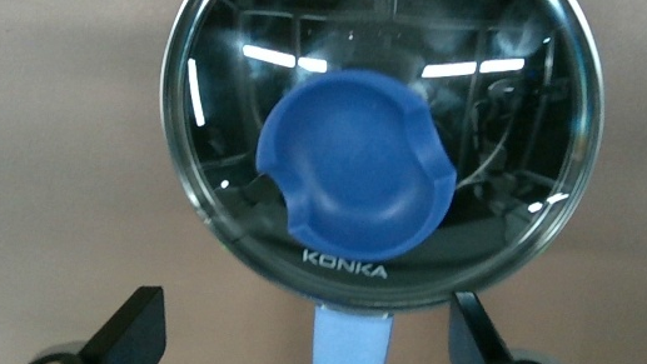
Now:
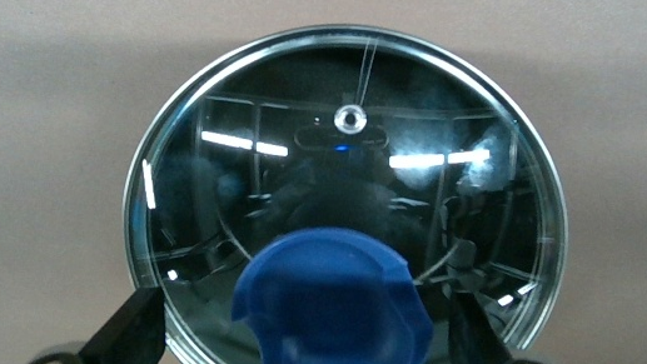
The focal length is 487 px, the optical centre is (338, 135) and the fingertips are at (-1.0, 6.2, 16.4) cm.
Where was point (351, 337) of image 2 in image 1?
[373, 187]
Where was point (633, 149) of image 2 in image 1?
out of view
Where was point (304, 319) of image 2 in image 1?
[327, 170]
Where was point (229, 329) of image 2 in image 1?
[272, 228]
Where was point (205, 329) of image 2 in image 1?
[252, 230]
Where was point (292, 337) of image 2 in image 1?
[316, 189]
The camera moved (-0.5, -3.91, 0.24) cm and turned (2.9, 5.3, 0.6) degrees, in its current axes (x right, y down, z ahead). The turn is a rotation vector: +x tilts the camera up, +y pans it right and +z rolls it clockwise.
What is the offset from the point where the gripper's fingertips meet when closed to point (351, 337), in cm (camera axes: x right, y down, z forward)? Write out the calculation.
Same point in image 1: (373, 187)
Lens distortion: small
Without the rotation = (373, 187) rotated by (-2.9, -5.3, -0.6) degrees = (329, 212)
Shift in y = 212 - 337 = -125 px
Pixels from centre = 212 - 135 = 77 px
Depth = (focal length * move down - pixels from centre * move ahead) / shift = (487 * (-3.91) - 77 * 0.24) / (-125) = (-1904.17 - 18.48) / (-125) = -1922.65 / (-125) = 15.4 cm
Right of the camera = (x - centre x) * depth / focal length = (351 - 338) * 15.4 / 487 = 0.4 cm
Down from the camera = (y - centre y) * depth / focal length = (337 - 135) * 15.4 / 487 = 6.4 cm
From the fingertips = (right, down, depth) - fingertips = (0.4, 6.4, 15.4) - (-1.0, 6.2, 16.4) = (1.4, 0.2, -1.0) cm
Would the fingertips close on that exact spot? yes
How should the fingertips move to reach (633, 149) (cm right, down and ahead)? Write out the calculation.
Same point in image 1: out of view, so can't triangulate
Depth by eye: about 25.7 cm
Right of the camera: about 15.8 cm
Down from the camera: about 0.8 cm
From the fingertips = (right, down, depth) - fingertips = (15.8, 0.8, 25.7) - (-1.0, 6.2, 16.4) = (16.8, -5.4, 9.3) cm
Would the fingertips close on that exact spot? no
